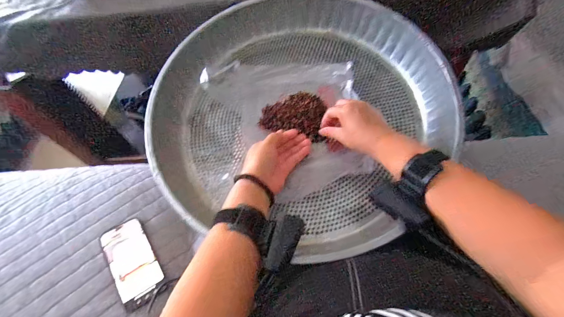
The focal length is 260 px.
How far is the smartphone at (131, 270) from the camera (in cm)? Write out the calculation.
Opposite edges: (115, 227), (148, 301)
Real span across the view ≈ 15.2 cm
Span in the image = √((148 − 115)² + (301 − 227)²) = 81 px
Distance = focal length × real span / span in the image = 260 × 15.2 / 81 = 48.8 cm
